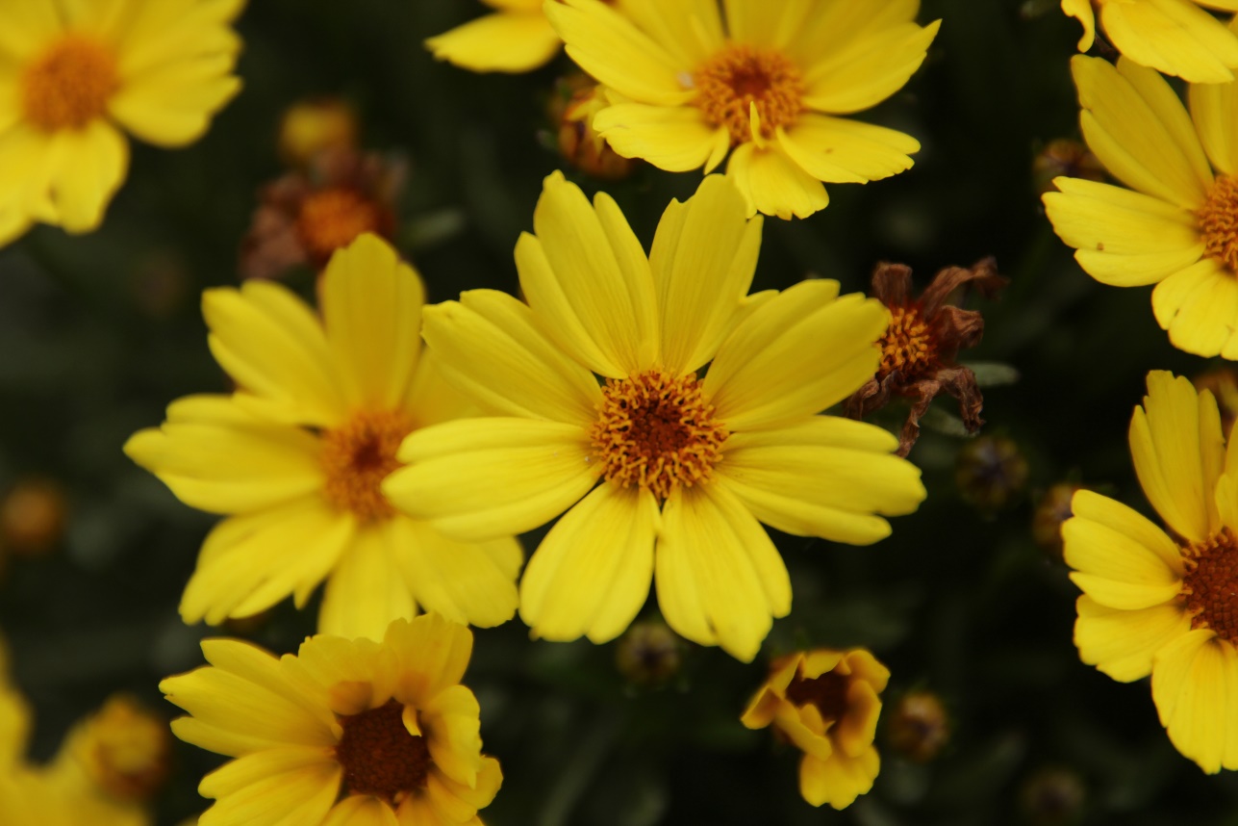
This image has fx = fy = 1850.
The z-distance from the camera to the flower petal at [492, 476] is 0.164 m.
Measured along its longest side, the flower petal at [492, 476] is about 0.019 m.
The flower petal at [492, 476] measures 0.010 m across.
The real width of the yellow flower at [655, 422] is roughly 0.043 m.
